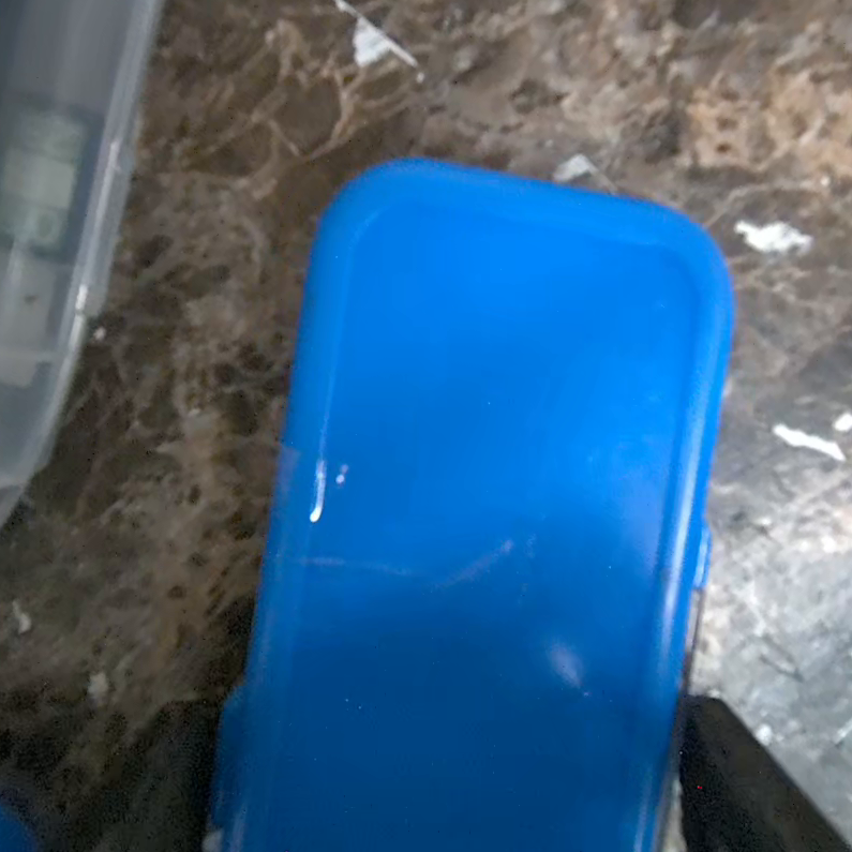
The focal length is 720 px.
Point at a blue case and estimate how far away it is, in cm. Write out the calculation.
Position in the image: (450, 720)
Edge pixels: (265, 560), (689, 632)
Size in the image = √((689 − 265)² + (632 − 560)²) = 430 px
Real size ≈ 4.8 cm
Depth = focal length × real size / size in the image = 720 × 4.8 / 430 = 8.0 cm
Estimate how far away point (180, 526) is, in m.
0.097
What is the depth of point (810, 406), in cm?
10.0
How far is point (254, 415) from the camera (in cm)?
9.7
